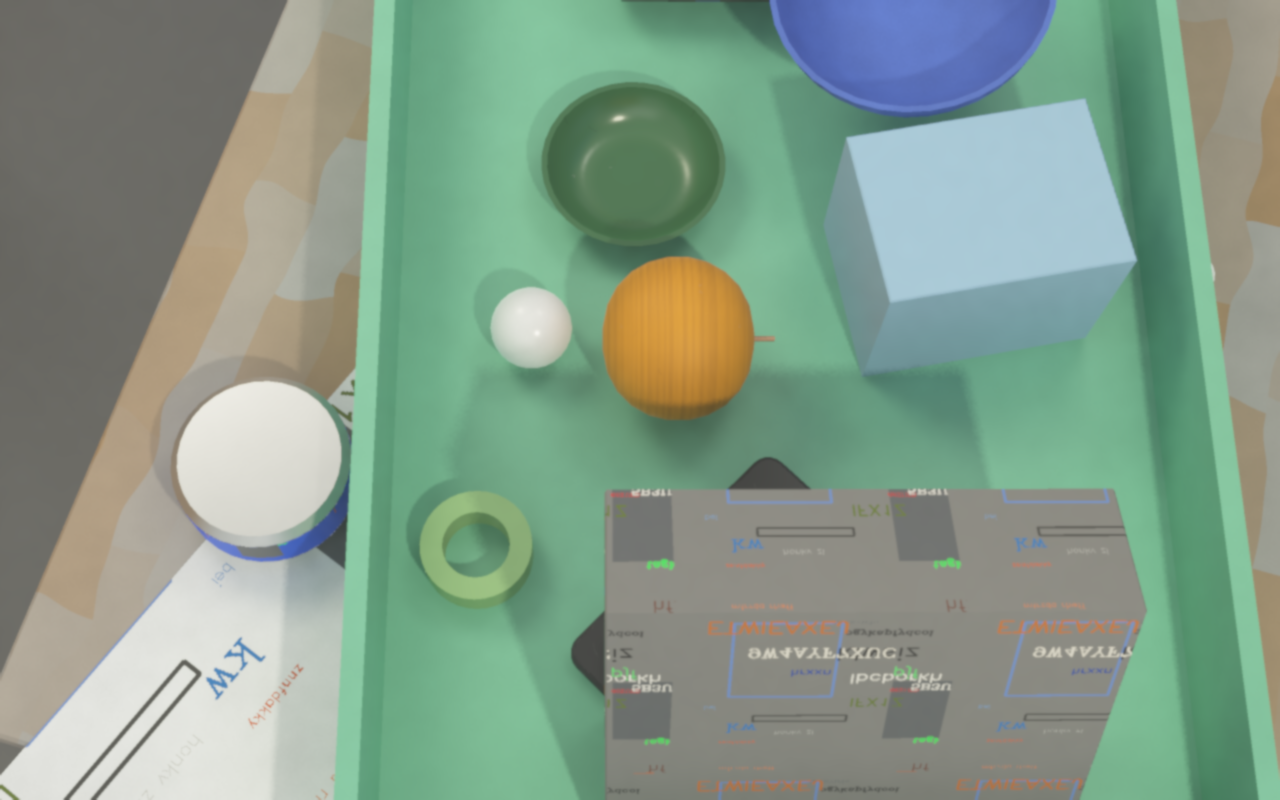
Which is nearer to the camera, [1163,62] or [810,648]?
[810,648]

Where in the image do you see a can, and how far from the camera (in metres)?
(263,469), 0.831 metres

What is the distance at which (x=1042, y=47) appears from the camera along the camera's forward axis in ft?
3.138

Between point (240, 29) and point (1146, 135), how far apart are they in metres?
1.385

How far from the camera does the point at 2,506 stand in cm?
184.0

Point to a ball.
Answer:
[531,327]

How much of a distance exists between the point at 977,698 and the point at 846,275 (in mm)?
252

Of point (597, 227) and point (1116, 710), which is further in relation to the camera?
point (597, 227)

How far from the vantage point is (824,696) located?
0.708 meters

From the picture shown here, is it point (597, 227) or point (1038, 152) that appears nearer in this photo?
point (1038, 152)

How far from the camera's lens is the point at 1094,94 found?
0.947 meters

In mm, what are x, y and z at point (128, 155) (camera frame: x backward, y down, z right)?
(-1986, -275, -575)

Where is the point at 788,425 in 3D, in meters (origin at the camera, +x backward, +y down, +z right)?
(-0.878, 0.013, 0.074)

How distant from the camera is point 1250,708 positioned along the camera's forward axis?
760 millimetres

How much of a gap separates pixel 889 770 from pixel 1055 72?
16.07 inches

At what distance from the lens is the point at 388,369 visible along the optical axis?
0.848 m

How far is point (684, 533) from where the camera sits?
0.694 m

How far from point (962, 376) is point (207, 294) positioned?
385 millimetres

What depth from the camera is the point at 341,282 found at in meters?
0.904
